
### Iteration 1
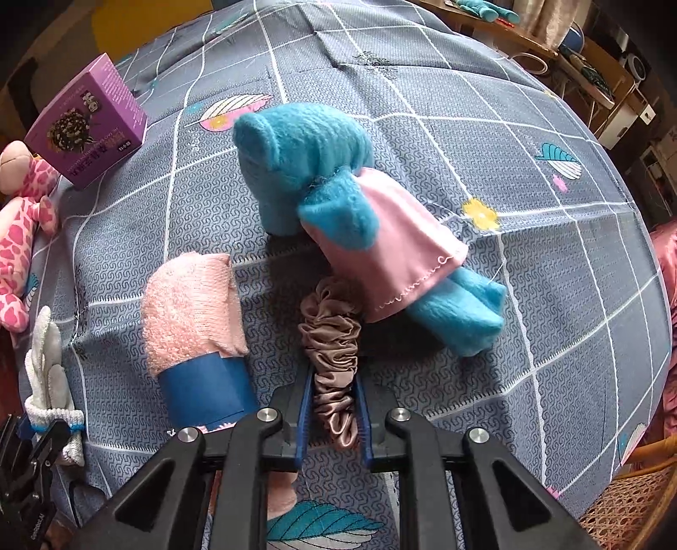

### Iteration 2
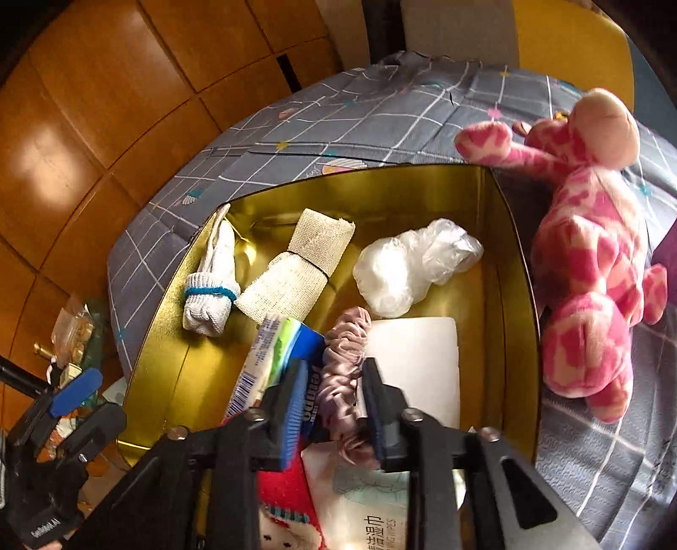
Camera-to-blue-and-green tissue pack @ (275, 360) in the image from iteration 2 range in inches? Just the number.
4.9
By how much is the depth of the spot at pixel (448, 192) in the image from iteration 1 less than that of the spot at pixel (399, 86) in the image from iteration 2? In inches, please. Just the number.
10.6
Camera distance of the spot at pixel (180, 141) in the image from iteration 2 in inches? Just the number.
25.4
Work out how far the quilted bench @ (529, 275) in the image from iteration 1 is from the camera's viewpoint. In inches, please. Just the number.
5.2
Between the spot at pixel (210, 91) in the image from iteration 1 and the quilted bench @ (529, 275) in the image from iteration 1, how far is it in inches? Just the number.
13.7
